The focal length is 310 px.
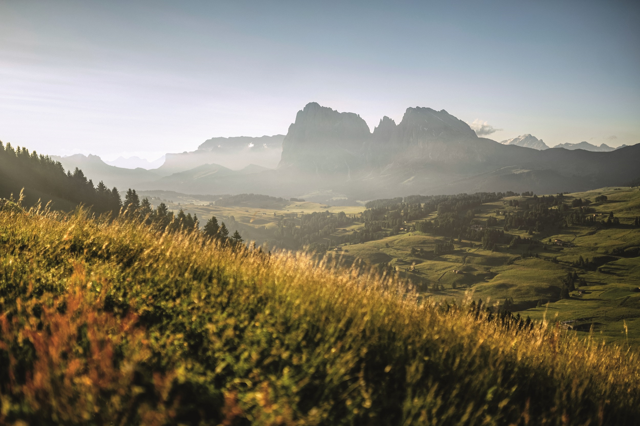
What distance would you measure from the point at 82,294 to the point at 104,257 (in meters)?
2.76

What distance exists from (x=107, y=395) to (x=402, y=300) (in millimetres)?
6860

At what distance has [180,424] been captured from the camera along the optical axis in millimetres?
3256

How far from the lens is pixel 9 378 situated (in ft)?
12.4

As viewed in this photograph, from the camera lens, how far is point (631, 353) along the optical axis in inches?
364

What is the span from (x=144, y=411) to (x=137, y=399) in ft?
1.53

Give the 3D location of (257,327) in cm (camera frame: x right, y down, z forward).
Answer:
(-102, 187, 505)

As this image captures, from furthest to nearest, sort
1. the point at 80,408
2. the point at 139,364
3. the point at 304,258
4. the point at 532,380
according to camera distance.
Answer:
the point at 304,258
the point at 532,380
the point at 139,364
the point at 80,408

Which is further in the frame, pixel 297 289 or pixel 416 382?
pixel 297 289

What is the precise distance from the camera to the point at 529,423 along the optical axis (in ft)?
15.2

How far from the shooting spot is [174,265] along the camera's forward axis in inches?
289

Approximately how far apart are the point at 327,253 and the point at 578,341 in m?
9.52

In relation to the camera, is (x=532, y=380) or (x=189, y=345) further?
(x=532, y=380)

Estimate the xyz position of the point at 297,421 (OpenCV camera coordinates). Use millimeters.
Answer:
(-250, 2329, 3461)

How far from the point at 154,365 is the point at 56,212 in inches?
474

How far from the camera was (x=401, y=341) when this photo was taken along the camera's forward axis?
5473 millimetres

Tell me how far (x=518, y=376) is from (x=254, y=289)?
17.7 ft

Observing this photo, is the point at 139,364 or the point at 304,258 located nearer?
the point at 139,364

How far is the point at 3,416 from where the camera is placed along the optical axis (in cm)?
300

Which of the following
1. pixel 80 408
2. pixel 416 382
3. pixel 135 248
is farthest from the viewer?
pixel 135 248

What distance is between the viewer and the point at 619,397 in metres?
6.18

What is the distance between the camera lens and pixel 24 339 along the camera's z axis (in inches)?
164

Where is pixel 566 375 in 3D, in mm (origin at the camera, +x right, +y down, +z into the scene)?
(4961, 3271, 6242)
